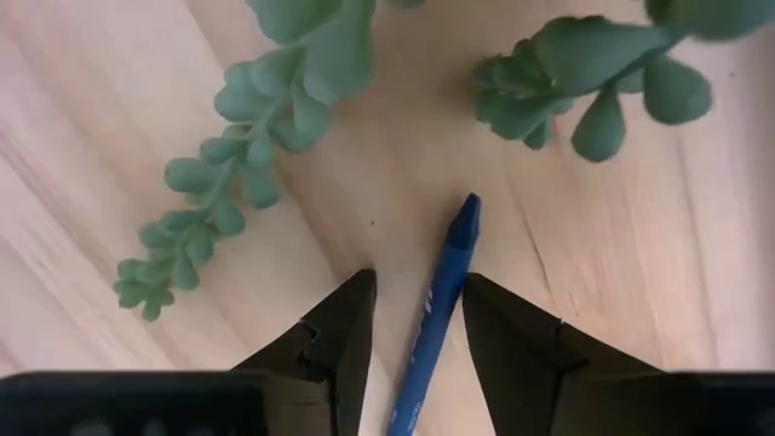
Question: Would you say the end effector should go up or down, in its camera view, to point directly at the blue pen at (464, 228)?
Answer: up

